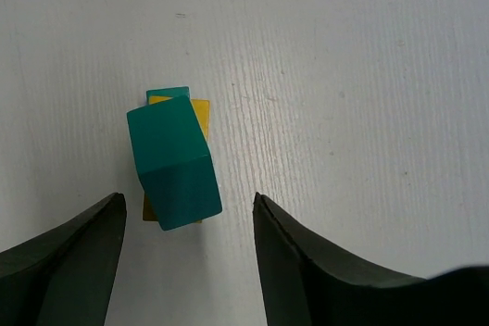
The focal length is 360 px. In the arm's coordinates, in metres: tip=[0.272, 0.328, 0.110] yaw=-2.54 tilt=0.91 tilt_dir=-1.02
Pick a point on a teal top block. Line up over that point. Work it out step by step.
Teal top block: at (173, 171)
Where the gripper would land: (188, 203)
Offset right in the picture ≈ -0.006 m
Offset up in the picture ≈ 0.013 m
Picture right, in the arm's axes = (cos(yaw), sin(yaw)) = (cos(-2.54), sin(-2.54)) = (-0.824, -0.566)
Picture up, in the arm's axes = (-sin(yaw), cos(yaw)) = (0.566, -0.824)
Move = offset right · picture right + offset up · picture up = -0.006 · (-0.824, -0.566) + 0.013 · (0.566, -0.824) = (0.012, -0.007) m
New position = tip + move = (0.272, 0.328) + (0.012, -0.007) = (0.284, 0.321) m
Distance to move = √(0.012² + (-0.007)²) = 0.014 m
Lined up before the move (within 0.02 m)? 0.014 < 0.02, so yes
